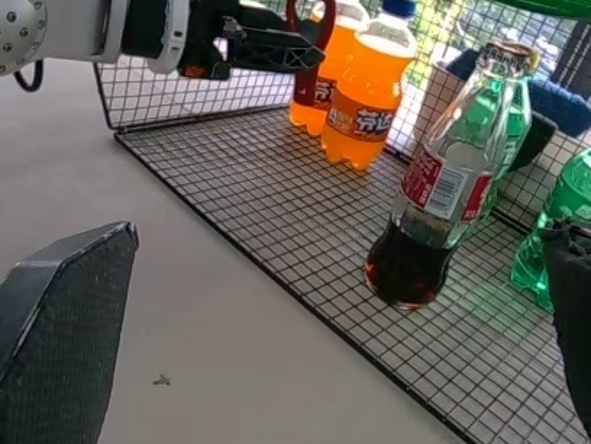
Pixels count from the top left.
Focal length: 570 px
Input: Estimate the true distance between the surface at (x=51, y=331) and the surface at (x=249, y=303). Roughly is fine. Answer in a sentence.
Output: The distance separating the surface at (x=51, y=331) and the surface at (x=249, y=303) is roughly 279 mm.
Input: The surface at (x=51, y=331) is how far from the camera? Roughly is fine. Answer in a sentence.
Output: The surface at (x=51, y=331) appears at a camera distance of 69 mm.
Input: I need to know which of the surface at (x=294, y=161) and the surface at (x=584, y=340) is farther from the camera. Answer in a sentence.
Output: Depth comparison of the surface at (x=294, y=161) and the surface at (x=584, y=340): the farther is the surface at (x=294, y=161).
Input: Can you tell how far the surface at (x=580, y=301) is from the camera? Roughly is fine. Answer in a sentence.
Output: The z-distance from the camera to the surface at (x=580, y=301) is 86 mm.
